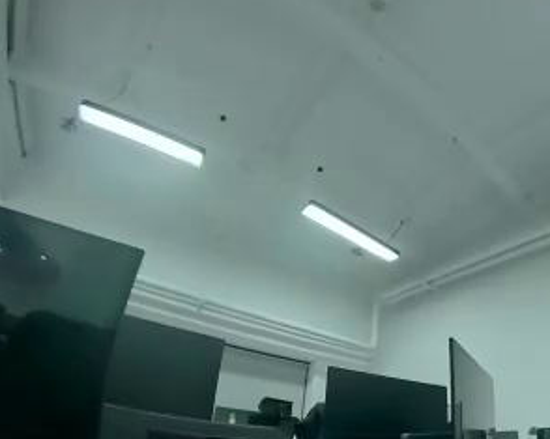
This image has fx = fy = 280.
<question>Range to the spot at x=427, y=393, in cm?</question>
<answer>88 cm</answer>
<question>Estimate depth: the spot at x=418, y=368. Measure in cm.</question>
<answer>273 cm</answer>
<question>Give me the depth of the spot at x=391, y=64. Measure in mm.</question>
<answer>2076 mm</answer>
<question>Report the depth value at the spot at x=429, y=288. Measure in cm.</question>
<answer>307 cm</answer>
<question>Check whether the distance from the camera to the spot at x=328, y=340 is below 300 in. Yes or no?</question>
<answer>Yes</answer>
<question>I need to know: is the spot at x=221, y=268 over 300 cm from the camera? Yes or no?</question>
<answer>Yes</answer>
